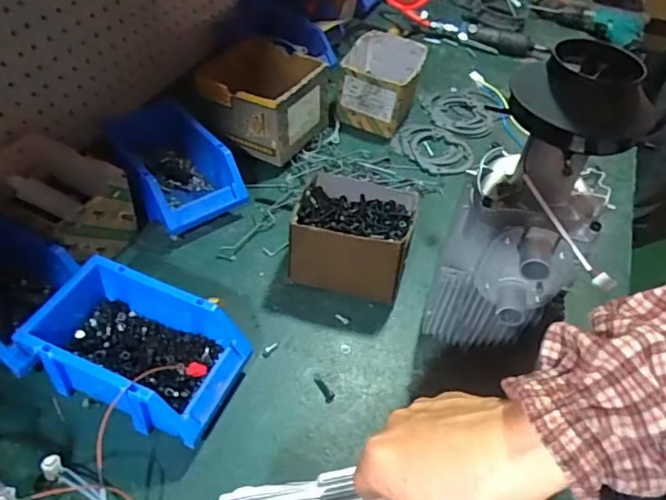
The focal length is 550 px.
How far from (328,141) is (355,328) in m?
0.343

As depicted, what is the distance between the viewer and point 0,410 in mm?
522

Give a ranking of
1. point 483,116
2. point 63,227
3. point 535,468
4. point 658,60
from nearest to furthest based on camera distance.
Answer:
1. point 535,468
2. point 63,227
3. point 483,116
4. point 658,60

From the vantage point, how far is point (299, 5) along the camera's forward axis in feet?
3.514

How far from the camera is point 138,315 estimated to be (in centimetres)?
58.2

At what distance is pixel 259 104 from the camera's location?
0.738 meters

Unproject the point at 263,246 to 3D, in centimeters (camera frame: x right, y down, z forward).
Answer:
(-8.9, -0.5, 70.2)

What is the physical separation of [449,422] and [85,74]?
2.191 feet

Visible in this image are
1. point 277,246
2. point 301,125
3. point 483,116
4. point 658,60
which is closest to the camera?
point 277,246

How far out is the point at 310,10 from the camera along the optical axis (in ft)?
3.597

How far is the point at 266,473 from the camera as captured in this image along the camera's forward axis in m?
0.506

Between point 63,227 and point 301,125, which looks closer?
point 63,227

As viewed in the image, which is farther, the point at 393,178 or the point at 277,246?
the point at 393,178

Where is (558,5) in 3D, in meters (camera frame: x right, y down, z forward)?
(0.527, -0.572, 1.291)

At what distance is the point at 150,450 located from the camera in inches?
20.20

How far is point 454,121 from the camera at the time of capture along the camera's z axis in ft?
3.110

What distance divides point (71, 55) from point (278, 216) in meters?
0.330

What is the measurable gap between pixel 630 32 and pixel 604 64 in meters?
0.983

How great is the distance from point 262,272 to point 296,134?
225 millimetres

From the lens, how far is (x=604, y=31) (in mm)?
1253

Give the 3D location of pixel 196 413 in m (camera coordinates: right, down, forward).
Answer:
(-0.123, 0.148, 0.500)

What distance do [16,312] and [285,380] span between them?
0.984 feet

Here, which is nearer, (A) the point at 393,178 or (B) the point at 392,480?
(B) the point at 392,480
